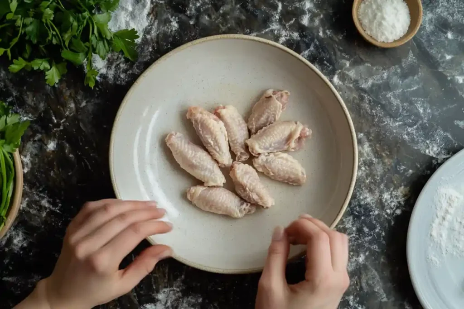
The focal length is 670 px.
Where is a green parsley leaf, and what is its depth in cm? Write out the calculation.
Location: (126, 42)
Edge pixels: (120, 30), (133, 60)
Span in pixels = √((133 - 120)² + (60 - 30)²) = 33 px
Actual span ≈ 3.8 cm
Distance from the camera = focal length · actual span / span in pixels = 670 · 3.8 / 33 = 77.2 cm
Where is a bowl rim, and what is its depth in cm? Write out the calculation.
Location: (303, 62)
Edge pixels: (129, 92), (355, 177)
Span in pixels = √((355 - 129)² + (177 - 92)²) = 241 px
Actual span ≈ 27.4 cm
Distance from the camera = focal length · actual span / span in pixels = 670 · 27.4 / 241 = 76.2 cm
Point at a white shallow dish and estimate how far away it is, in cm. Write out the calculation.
Location: (241, 90)
Edge pixels: (111, 136), (356, 155)
Span in pixels = √((356 - 111)² + (155 - 136)²) = 246 px
Actual span ≈ 28.5 cm
Distance from the camera = focal length · actual span / span in pixels = 670 · 28.5 / 246 = 77.6 cm
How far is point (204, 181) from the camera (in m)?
0.771
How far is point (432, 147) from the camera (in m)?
0.795
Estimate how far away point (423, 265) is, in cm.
77.7
